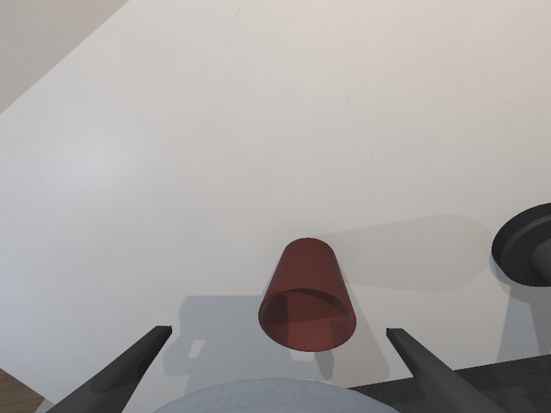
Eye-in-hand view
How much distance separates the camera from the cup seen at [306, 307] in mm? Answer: 317 millimeters
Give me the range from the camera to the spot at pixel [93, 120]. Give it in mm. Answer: 283 millimeters
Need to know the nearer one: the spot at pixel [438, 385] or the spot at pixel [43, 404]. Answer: the spot at pixel [438, 385]
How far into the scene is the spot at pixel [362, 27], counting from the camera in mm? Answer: 219 millimeters
